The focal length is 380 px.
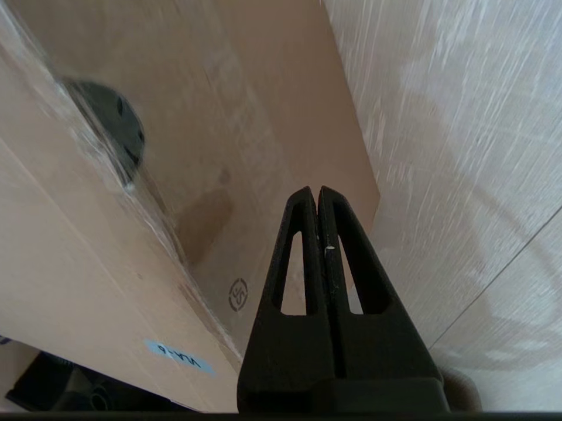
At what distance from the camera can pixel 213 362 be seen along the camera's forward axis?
5.58 inches

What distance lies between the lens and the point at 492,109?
0.190 m

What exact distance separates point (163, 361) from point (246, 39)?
13.7 centimetres

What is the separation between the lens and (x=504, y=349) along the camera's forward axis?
0.338 m

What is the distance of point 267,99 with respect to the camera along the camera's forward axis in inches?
5.56

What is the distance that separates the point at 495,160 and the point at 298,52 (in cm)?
13.0

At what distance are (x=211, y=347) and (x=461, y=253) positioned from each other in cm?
21.3

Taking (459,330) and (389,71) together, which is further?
(459,330)

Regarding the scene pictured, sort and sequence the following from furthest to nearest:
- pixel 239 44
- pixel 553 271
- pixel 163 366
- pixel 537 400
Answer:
pixel 537 400
pixel 553 271
pixel 163 366
pixel 239 44

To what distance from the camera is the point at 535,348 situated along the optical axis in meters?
0.318

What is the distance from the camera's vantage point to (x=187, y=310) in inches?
4.84

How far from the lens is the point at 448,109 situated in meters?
0.200

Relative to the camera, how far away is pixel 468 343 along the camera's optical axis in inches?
13.89

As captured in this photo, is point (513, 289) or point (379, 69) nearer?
point (379, 69)

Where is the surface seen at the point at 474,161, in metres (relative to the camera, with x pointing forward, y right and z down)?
(0.216, 0.112, -0.029)

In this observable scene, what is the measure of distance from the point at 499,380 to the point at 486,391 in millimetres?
36

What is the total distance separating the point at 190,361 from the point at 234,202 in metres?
0.075

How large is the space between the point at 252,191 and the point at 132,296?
0.058 metres

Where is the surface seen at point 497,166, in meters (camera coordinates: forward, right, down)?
(0.213, 0.124, -0.025)

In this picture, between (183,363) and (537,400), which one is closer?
(183,363)

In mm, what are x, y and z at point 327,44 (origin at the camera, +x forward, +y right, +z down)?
(189, 23, -83)

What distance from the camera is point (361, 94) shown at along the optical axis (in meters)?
0.213

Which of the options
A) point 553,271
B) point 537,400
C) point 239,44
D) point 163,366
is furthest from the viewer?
point 537,400
